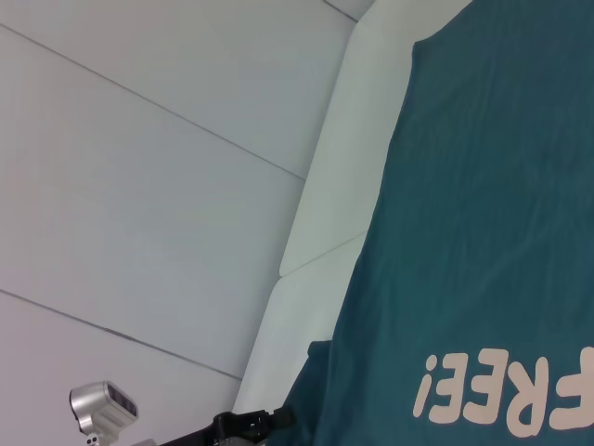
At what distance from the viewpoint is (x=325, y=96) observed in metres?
1.110

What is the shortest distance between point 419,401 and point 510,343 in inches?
3.92

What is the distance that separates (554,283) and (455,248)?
128 mm

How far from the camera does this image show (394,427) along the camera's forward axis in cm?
46.8

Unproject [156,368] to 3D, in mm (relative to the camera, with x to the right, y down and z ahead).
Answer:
(-224, 220, 866)

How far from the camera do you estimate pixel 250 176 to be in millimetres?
1004

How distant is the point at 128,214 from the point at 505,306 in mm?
651

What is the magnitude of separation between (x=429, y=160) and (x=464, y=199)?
11.1cm

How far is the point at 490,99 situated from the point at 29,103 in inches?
26.84

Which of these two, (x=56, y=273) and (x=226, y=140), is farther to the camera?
(x=226, y=140)

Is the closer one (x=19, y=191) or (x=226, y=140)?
(x=19, y=191)

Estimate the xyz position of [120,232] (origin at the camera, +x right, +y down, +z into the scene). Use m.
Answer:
(-0.287, 0.012, 0.888)

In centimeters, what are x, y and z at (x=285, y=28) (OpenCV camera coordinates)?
(-3.4, -38.1, 109.7)

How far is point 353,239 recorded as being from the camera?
72.3 centimetres

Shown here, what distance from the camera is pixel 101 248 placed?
87.1 cm

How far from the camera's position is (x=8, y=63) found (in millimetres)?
867

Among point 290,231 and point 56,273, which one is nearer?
point 56,273

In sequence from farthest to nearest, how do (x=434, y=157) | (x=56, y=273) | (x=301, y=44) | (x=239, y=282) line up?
(x=301, y=44)
(x=239, y=282)
(x=56, y=273)
(x=434, y=157)

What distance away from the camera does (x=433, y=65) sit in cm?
72.1

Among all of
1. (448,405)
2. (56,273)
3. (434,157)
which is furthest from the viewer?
(56,273)

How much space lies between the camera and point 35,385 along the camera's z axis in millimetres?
793

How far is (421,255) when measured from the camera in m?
0.548

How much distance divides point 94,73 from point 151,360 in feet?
1.535
